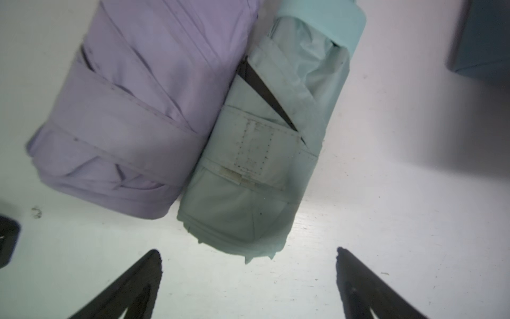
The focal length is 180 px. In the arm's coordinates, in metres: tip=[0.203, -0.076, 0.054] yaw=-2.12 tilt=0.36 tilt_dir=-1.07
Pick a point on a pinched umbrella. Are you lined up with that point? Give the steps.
Pinched umbrella: at (243, 194)
Where the gripper would land: (248, 244)
Error right in the picture ≈ -0.002 m
Error up in the picture ≈ 0.029 m
Picture right, in the arm's axes = (cos(yaw), sin(yaw)) = (cos(-2.12), sin(-2.12)) = (-0.522, -0.853)
Picture up, in the arm's axes = (-sin(yaw), cos(yaw)) = (0.853, -0.522)
Move = error right × picture right + error up × picture up = -0.002 × (-0.522, -0.853) + 0.029 × (0.853, -0.522) = (0.026, -0.013) m
Target = tip + move = (0.203, -0.076) + (0.026, -0.013) = (0.229, -0.089) m
Length of the move = √(0.026² + (-0.013)²) = 0.029 m
Lined up (within 0.02 m)? 0.029 ≥ 0.02, so no
